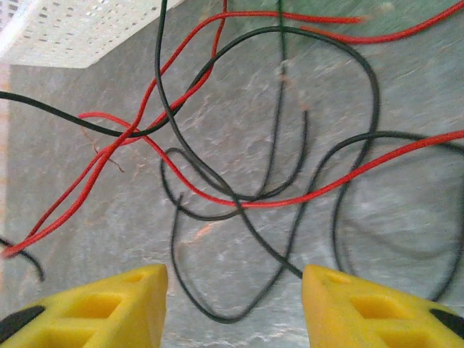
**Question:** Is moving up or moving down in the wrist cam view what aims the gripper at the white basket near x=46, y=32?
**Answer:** Shift up.

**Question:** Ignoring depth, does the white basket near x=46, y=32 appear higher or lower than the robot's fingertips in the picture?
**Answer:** In the picture, the white basket near x=46, y=32 appears higher than the robot's fingertips.

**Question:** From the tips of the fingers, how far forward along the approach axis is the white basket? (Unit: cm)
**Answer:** Roughly 19.5 cm ahead of the tips.

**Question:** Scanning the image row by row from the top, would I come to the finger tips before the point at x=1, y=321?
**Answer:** Yes.

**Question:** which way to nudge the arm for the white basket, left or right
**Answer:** I'd say left.

